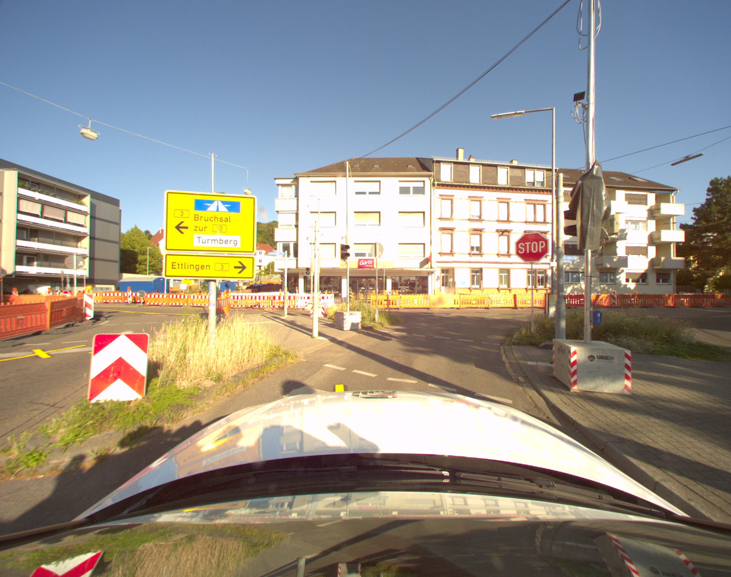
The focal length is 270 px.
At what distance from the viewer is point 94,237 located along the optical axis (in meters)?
37.0

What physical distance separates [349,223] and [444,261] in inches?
690

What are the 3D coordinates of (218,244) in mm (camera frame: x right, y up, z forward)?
(-3109, 844, 5573)

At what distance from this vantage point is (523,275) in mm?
26888

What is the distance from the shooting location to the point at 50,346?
7.33m

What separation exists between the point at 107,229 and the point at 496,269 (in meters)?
51.2

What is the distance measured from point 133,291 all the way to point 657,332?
3667 cm

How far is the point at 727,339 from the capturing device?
28.4 ft

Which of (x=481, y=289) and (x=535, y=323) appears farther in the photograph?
(x=481, y=289)

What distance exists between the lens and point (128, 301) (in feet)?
79.0

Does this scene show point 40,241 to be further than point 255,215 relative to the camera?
Yes

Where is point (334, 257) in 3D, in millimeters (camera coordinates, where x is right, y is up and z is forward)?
(-3489, 2817, 26091)

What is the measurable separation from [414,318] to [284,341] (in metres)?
7.17

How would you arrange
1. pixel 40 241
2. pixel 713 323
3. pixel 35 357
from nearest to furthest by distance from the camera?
1. pixel 35 357
2. pixel 713 323
3. pixel 40 241

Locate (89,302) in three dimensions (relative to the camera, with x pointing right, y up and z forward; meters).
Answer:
(-12.35, -0.66, 12.00)

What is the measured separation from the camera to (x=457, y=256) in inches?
1029

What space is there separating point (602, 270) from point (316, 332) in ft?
107

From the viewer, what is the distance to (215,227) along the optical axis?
18.3 ft

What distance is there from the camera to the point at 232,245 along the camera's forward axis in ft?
18.5

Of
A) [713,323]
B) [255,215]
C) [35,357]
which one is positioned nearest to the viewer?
[255,215]

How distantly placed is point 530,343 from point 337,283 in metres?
24.6

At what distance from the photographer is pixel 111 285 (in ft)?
130

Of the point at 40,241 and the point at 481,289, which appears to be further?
the point at 40,241
